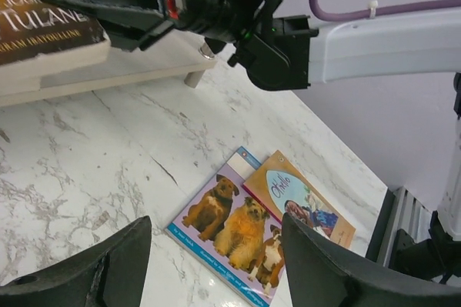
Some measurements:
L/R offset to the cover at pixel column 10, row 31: Left 10.9 cm.
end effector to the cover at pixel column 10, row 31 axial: 8.4 cm.
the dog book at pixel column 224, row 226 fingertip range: 24.5 cm.
